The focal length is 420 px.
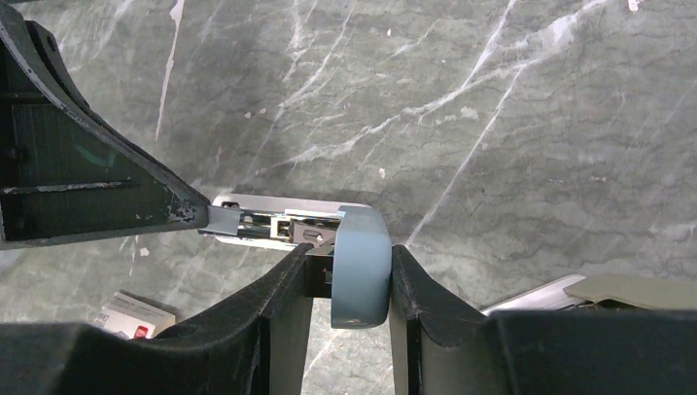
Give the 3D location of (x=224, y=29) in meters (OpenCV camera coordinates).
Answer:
(-0.078, -0.105, 0.268)

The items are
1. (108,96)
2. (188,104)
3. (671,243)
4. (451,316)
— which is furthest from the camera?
(108,96)

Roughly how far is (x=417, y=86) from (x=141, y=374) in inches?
7.96

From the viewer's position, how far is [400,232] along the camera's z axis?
224mm

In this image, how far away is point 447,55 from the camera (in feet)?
0.70

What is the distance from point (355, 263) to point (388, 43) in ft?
0.48

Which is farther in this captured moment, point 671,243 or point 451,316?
point 671,243

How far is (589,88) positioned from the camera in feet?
0.62

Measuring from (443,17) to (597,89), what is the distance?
0.08 metres

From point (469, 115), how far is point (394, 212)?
0.06 meters

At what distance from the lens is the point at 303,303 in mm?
121

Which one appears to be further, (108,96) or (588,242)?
(108,96)

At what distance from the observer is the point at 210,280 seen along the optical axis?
0.27 meters

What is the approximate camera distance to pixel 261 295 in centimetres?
9.6

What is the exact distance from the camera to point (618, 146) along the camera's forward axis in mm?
185

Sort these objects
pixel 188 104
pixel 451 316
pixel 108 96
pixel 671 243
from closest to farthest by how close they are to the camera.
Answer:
pixel 451 316 < pixel 671 243 < pixel 188 104 < pixel 108 96

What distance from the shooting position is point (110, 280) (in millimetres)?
306

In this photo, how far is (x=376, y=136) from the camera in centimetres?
22.9

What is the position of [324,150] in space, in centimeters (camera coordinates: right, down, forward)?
(-1.3, -2.7, 24.2)

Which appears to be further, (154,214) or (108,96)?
(108,96)

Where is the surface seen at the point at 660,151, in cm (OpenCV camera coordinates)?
(13.8, -2.0, 17.8)

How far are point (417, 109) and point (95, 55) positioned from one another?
0.24 m

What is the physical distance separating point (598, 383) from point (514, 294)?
18.7cm
